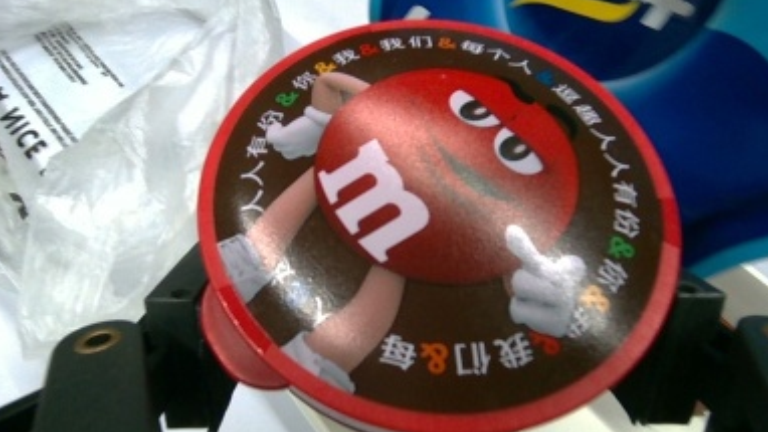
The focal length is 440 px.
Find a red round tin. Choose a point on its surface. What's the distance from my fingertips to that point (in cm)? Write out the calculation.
Where the fingertips would meet: pixel (403, 235), depth ≈ 11.2 cm
Red round tin: pixel (439, 230), depth ≈ 4.8 cm
Forward = object depth - fingertip depth = 4.8 - 11.2 = -6.4 cm
Right of the fingertips ≈ -0.1 cm
Down from the fingertips ≈ -0.4 cm
Distance = √(forward² + right² + down²) = √((-6.4)² + (-0.1)² + (-0.4)²) = 6.4 cm
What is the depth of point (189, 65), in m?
0.208
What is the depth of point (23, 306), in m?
0.186
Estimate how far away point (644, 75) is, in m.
0.119
